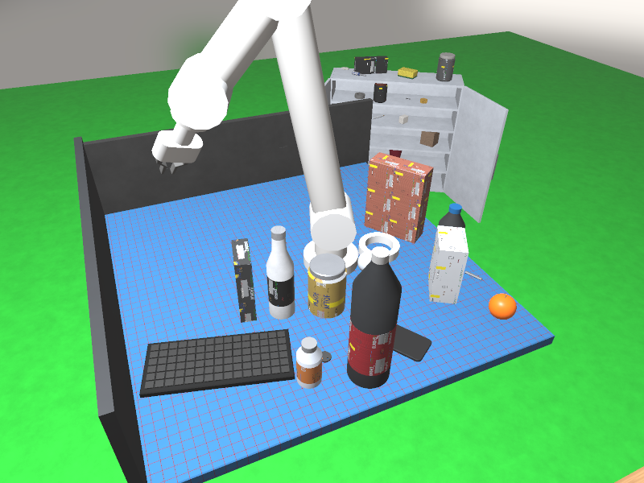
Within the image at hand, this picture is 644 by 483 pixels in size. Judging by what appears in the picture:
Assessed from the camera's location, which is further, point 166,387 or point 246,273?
point 246,273

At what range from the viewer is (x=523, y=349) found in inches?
42.18

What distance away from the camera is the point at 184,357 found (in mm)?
1010

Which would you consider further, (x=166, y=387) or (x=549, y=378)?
(x=549, y=378)

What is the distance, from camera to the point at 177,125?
39.34 inches

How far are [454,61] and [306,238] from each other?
1.773 m

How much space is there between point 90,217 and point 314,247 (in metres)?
0.538

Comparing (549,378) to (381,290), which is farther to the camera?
(549,378)

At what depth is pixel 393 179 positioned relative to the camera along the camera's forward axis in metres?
1.293

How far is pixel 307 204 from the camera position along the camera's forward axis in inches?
59.82

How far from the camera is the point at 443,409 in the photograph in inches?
71.10

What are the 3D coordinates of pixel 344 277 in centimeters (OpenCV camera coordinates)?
(5.0, 7.9, 107.7)

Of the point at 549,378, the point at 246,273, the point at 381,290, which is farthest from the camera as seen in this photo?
the point at 549,378

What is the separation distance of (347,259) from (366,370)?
0.367 m

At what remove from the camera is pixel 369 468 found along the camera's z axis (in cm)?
162.0

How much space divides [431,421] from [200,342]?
1067 mm

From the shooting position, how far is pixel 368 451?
1670 millimetres

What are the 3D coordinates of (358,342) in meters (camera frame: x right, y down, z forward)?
(0.068, 0.188, 0.910)

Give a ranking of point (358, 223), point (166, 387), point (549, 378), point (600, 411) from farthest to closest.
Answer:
point (549, 378), point (600, 411), point (358, 223), point (166, 387)

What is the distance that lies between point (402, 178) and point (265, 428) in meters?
0.706

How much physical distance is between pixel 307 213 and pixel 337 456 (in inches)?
32.82

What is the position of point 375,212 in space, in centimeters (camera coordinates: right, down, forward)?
(15.1, -8.1, 138.3)

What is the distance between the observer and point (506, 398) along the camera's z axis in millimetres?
1846
